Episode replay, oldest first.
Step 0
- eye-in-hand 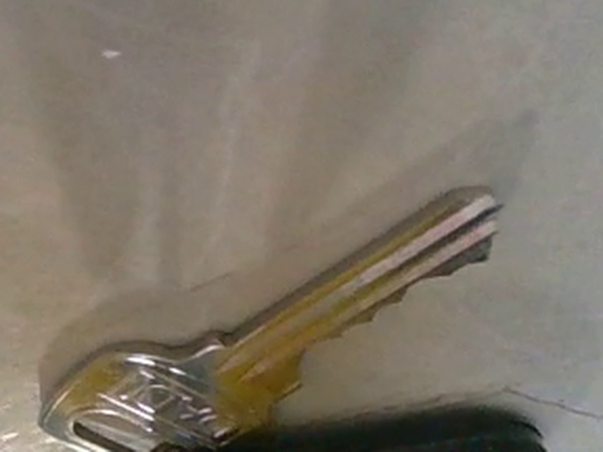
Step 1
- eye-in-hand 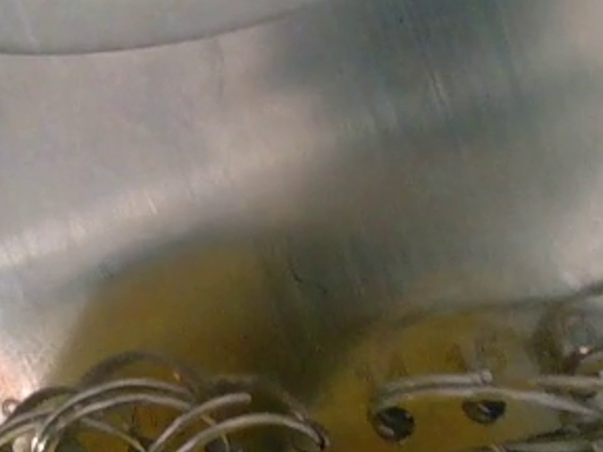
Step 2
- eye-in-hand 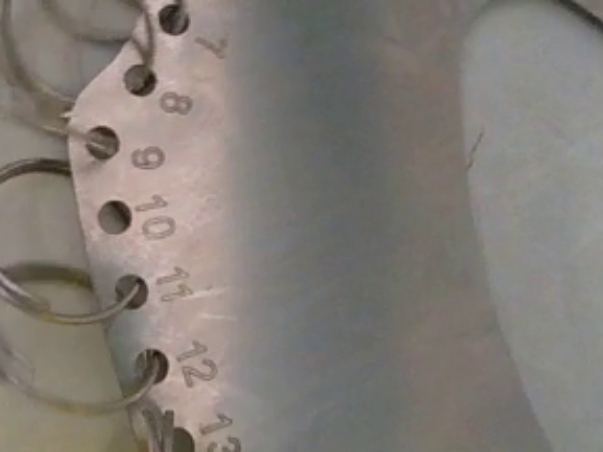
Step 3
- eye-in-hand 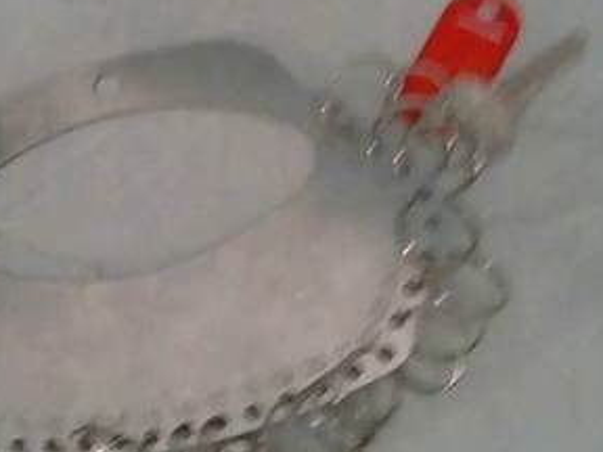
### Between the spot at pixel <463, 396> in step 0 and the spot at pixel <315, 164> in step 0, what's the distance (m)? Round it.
0.04

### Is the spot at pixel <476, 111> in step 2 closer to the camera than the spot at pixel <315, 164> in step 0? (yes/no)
no

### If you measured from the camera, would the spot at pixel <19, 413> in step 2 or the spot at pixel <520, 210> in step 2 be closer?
spot at pixel <19, 413> in step 2

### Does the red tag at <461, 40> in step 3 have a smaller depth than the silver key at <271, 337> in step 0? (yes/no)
no

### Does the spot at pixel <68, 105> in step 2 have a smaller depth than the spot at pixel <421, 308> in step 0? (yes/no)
no

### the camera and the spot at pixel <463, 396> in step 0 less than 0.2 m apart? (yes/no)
yes

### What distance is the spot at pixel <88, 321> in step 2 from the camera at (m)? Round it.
0.10

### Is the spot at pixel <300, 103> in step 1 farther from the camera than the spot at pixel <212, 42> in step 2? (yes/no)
no

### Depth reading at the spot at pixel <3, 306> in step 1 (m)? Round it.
0.10

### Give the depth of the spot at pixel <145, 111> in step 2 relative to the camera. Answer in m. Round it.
0.11

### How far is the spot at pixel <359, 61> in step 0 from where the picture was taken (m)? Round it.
0.06

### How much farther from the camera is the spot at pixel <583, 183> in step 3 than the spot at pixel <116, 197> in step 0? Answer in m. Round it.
0.18

